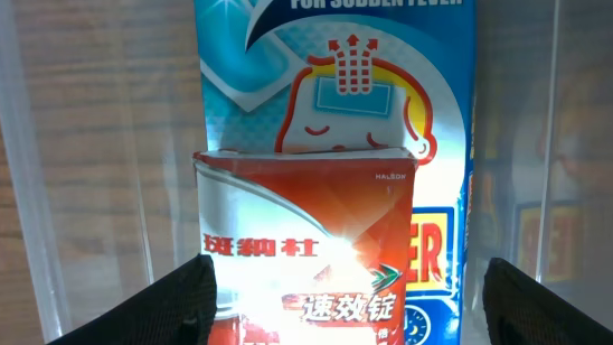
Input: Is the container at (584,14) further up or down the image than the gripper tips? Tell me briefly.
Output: In the image, the container at (584,14) appears further up.
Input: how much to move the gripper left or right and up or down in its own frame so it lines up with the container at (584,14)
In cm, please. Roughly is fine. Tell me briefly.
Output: Move the gripper 11 centimeters right and 6 centimeters up.
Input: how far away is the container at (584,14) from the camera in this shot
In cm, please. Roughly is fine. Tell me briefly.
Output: 17 centimeters, roughly.
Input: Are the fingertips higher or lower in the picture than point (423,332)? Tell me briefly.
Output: In the picture, the fingertips appear higher than point (423,332).
